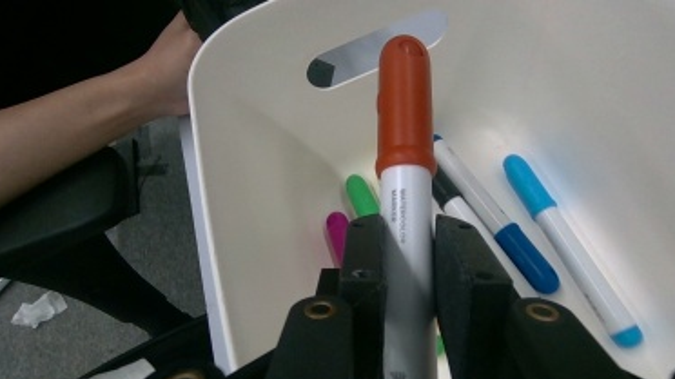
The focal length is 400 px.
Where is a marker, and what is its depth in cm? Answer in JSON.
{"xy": [623, 330], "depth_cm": 21.3}
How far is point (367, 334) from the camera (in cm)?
7.9
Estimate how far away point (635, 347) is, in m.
0.217
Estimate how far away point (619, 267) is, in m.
0.229
